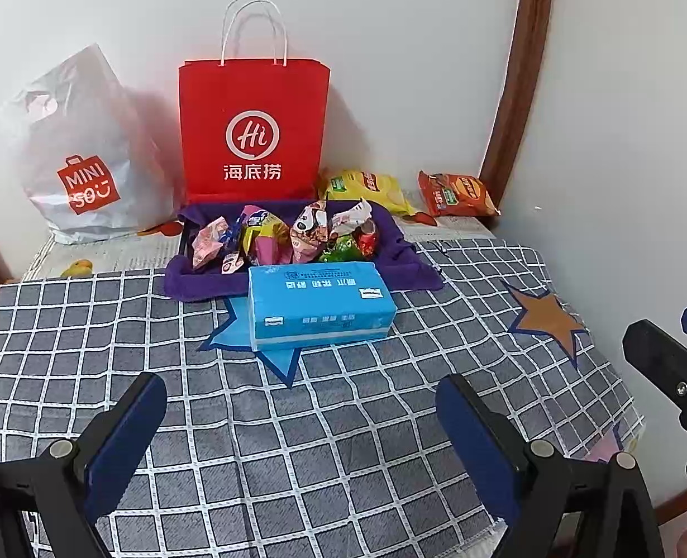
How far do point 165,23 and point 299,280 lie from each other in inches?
19.37

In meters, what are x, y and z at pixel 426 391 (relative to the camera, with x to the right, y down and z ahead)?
(0.092, 0.121, 0.352)

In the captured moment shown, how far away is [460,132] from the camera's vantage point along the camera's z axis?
0.717 m

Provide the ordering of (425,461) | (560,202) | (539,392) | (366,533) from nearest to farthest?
1. (366,533)
2. (425,461)
3. (539,392)
4. (560,202)

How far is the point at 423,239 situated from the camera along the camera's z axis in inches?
24.21

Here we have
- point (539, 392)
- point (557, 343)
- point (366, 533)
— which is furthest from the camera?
point (557, 343)

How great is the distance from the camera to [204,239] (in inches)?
17.58

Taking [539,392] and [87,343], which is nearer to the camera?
[87,343]

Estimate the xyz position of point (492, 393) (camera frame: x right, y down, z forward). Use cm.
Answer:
(17.5, 13.0, 35.5)

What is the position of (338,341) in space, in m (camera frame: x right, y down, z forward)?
(-0.005, 0.070, 0.386)

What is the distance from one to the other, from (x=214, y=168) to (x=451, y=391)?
52.4 cm

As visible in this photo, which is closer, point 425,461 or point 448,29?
point 425,461

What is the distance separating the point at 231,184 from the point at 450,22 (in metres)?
0.550

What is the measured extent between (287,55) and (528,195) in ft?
1.964

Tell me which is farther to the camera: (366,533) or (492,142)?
(492,142)

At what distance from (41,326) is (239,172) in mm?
388

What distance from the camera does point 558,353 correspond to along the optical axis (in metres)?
0.420

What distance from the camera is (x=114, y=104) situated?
360mm

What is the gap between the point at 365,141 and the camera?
26.48 inches

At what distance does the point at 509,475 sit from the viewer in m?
0.064

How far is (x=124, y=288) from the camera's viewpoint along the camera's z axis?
0.391 meters

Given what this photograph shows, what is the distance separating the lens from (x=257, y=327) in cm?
33.7
